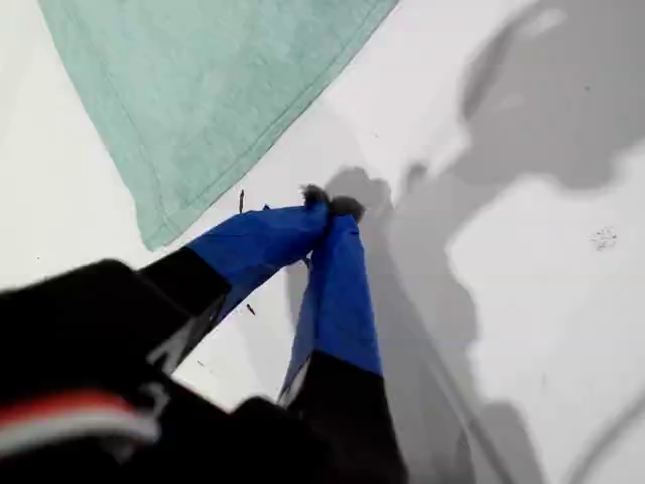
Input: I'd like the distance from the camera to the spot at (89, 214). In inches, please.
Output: 10.8
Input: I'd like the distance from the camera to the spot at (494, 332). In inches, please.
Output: 6.4
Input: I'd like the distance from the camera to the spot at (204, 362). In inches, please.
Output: 9.4
